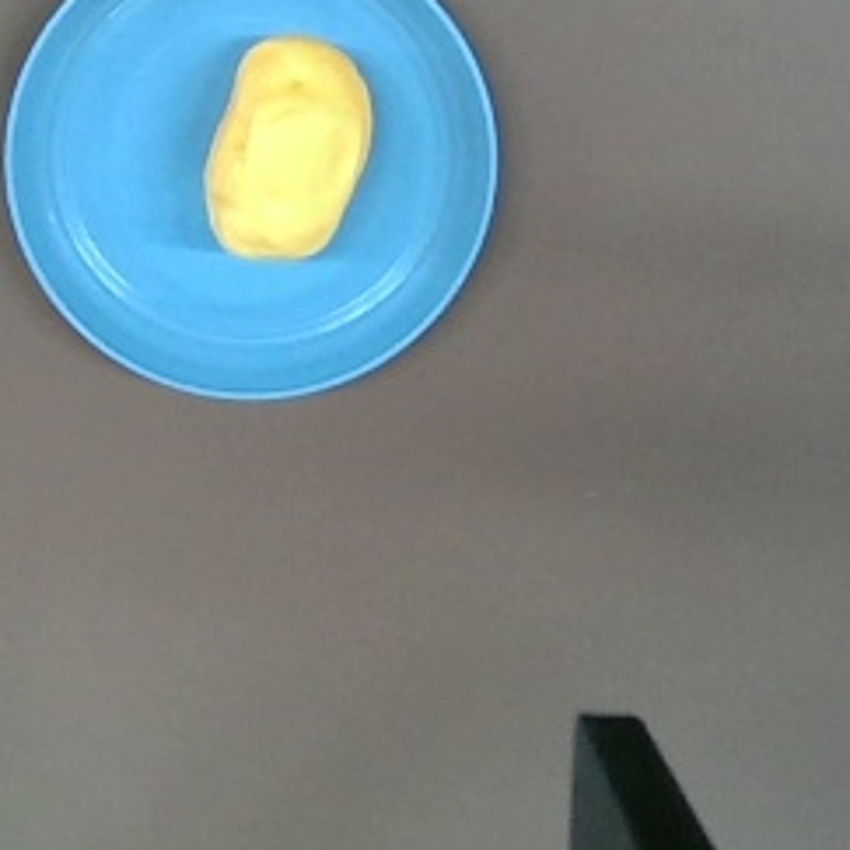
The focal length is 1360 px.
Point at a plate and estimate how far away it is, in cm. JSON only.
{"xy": [113, 246], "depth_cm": 56.8}
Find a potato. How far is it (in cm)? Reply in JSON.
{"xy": [292, 148], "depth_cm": 50.9}
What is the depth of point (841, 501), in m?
0.610
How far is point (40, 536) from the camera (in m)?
0.613
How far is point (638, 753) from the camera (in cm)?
13.5
